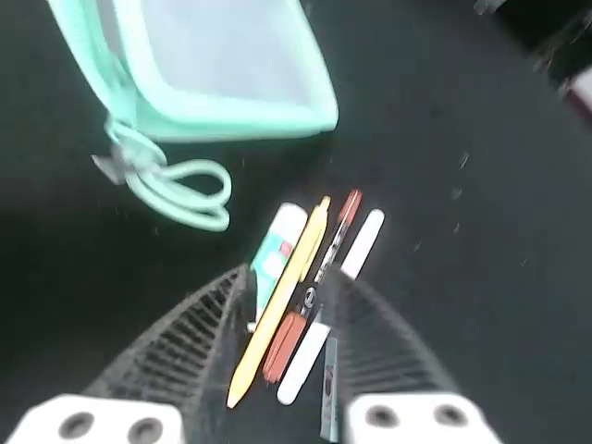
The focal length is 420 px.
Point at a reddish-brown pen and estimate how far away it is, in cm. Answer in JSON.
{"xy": [289, 333], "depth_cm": 24.9}
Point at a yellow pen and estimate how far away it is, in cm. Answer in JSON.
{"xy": [297, 268], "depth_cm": 25.6}
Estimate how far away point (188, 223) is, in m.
0.26
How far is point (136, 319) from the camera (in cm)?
23.4
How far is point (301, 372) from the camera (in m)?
0.25
